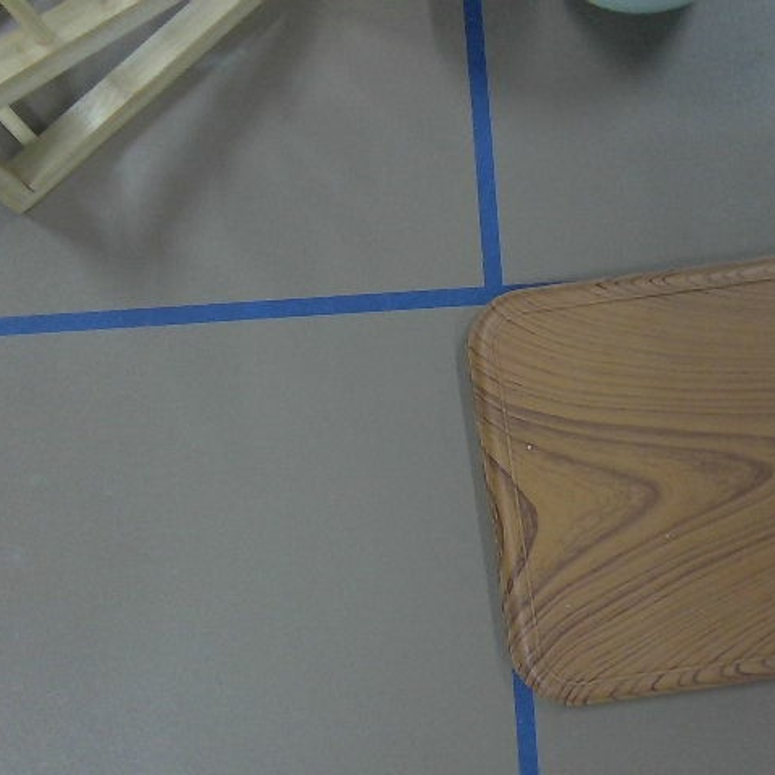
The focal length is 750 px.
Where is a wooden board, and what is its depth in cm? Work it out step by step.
Position in the image: (699, 485)
Endpoints: (691, 271), (745, 682)
Size in pixels = √((745 − 691)² + (682 − 271)²) = 415 px
Actual size ≈ 21.3 cm
Depth = focal length × actual size / size in pixels = 750 × 21.3 / 415 = 38.5 cm
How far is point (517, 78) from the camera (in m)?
0.415
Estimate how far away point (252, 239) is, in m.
0.410
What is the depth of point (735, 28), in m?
0.415
